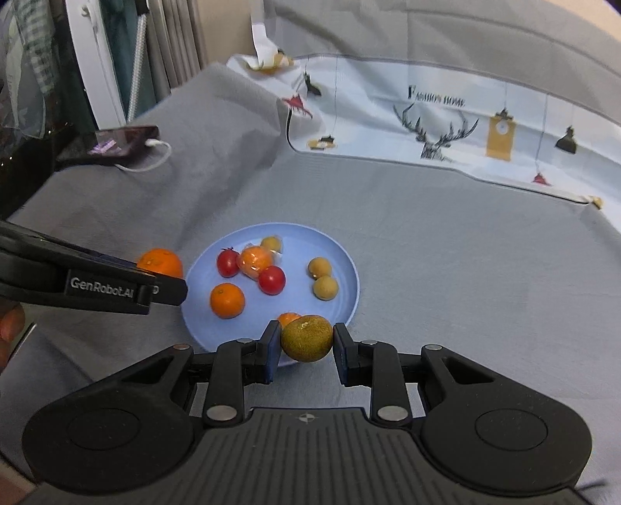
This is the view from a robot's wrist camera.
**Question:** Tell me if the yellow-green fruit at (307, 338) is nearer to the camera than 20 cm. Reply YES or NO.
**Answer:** YES.

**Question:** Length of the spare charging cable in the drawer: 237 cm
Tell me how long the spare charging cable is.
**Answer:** The spare charging cable is 237 cm long.

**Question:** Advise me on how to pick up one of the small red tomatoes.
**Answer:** Close the fingers gently around its sides, since squeezing too hard could crush it.

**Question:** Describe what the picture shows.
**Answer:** A black gripper holds a yellowish-green round fruit near a light blue plate of small fruits and tomatoes on a grey cloth, with another gripper at the left and a phone with a white cable in the background.

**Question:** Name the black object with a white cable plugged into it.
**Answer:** A phone

